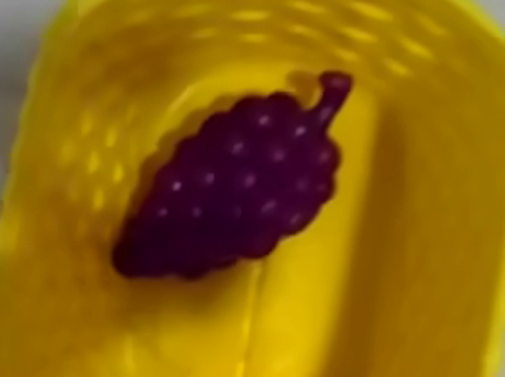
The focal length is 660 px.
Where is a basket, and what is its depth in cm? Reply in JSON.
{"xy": [475, 184], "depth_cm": 26.3}
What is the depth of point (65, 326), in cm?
26.8
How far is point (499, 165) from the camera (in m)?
0.246
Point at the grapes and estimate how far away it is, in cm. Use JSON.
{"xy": [235, 184], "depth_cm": 27.7}
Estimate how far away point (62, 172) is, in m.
0.249
